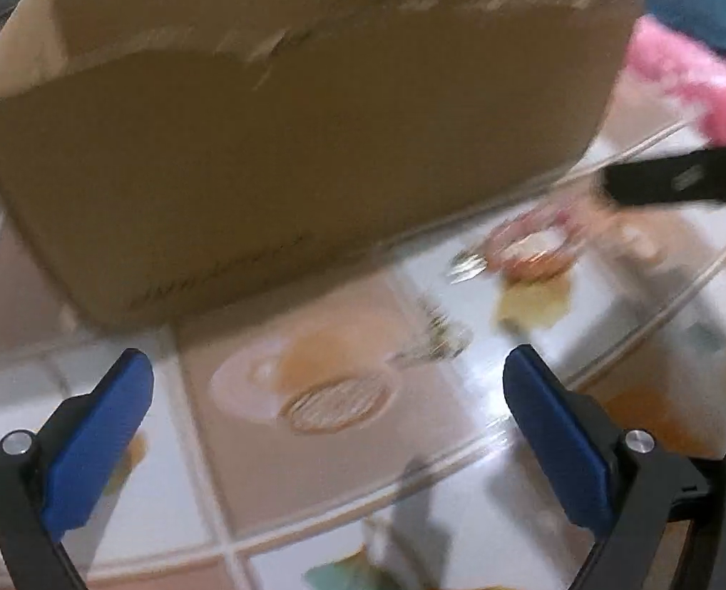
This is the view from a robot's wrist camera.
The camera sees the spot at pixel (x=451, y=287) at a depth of 18.6 cm.
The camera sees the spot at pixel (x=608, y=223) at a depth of 21.5 cm.
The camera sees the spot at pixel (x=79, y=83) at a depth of 7.6 cm.
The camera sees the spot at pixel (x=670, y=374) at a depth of 16.2 cm.
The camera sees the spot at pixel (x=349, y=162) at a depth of 14.5 cm.
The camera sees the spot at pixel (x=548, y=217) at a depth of 21.3 cm.
